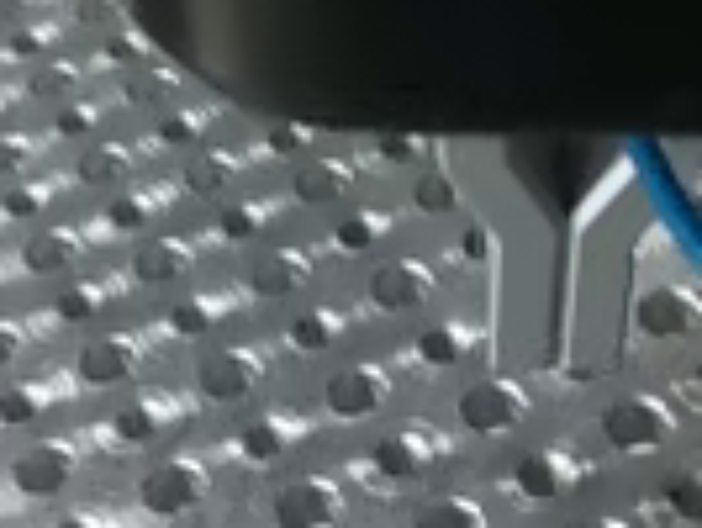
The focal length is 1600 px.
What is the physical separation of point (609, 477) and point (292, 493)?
4.2 centimetres

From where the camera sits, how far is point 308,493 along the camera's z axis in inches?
8.46

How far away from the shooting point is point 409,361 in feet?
0.742

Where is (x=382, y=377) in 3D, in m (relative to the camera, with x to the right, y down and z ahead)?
(0.004, 0.016, 0.226)

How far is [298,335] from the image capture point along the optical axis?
0.772 feet

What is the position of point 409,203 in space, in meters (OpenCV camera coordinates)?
(0.009, -0.009, 0.248)

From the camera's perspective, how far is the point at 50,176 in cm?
27.2

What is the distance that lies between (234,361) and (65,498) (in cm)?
3.1

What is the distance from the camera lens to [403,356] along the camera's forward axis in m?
0.227

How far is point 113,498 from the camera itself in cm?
22.2

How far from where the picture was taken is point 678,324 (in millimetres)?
225

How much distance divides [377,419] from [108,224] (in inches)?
2.57

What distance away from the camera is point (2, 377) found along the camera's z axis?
24.2cm

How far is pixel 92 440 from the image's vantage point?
0.229m

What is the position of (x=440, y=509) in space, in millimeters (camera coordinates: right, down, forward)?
(12, 32, 208)
